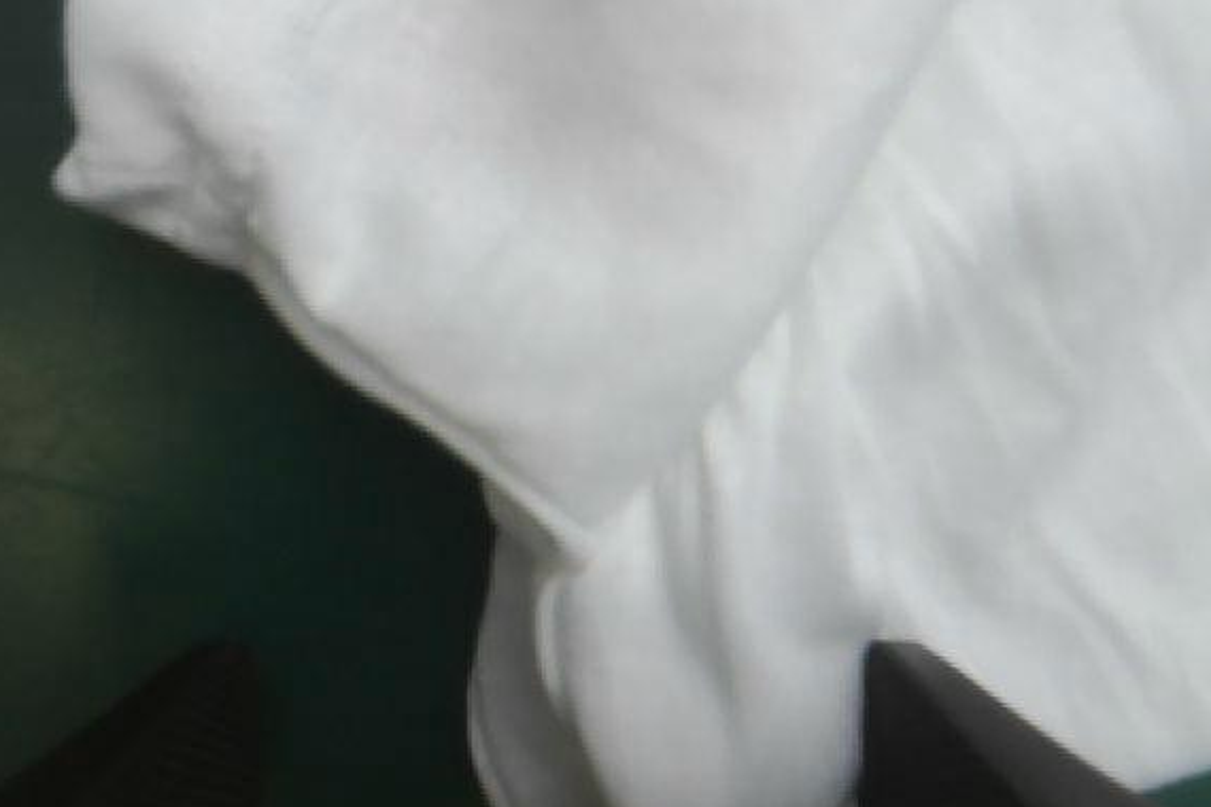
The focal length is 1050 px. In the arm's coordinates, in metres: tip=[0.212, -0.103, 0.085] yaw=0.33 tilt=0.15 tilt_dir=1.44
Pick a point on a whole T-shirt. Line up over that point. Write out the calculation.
Whole T-shirt: pixel (812, 302)
Spot straight below the gripper: (570, 716)
Error right in the picture ~ 0.025 m
Error up in the picture ~ 0.046 m
Picture right, in the arm's axes = (cos(yaw), sin(yaw)) = (cos(0.33), sin(0.33)) = (0.946, 0.324)
Picture up, in the arm's axes = (-sin(yaw), cos(yaw)) = (-0.324, 0.946)
Move = error right * picture right + error up * picture up = 0.025 * (0.946, 0.324) + 0.046 * (-0.324, 0.946) = (0.009, 0.052) m
New position = tip + move = (0.212, -0.103) + (0.009, 0.052) = (0.221, -0.051) m
Length of the move = sqrt(0.009**2 + 0.052**2) = 0.053 m
Lined up to begin with (within 0.02 m)? 0.053 >= 0.02, so no
